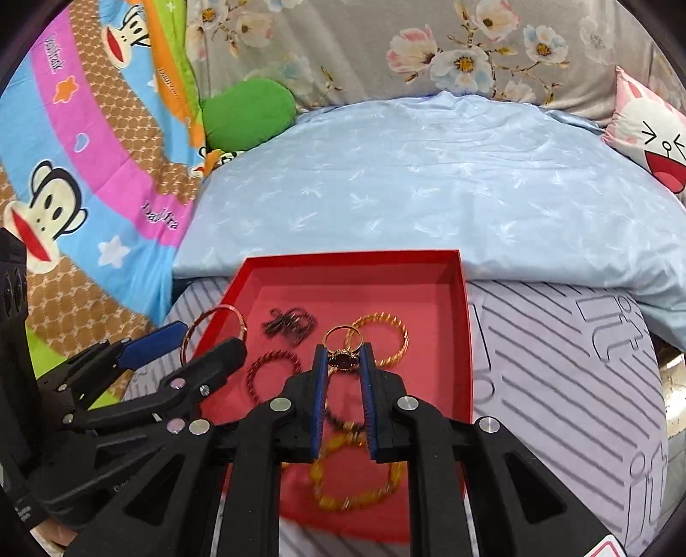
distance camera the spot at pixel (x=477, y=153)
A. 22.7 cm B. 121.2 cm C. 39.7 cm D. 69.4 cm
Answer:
C
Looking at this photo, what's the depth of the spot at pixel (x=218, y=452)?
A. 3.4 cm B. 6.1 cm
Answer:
B
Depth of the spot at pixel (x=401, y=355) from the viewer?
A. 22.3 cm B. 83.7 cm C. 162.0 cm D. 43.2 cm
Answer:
A
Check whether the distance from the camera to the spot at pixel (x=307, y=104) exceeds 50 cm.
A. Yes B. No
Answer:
A
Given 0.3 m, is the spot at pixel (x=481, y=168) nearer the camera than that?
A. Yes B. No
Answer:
B
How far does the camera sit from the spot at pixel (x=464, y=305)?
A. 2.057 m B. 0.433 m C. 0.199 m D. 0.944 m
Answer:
C
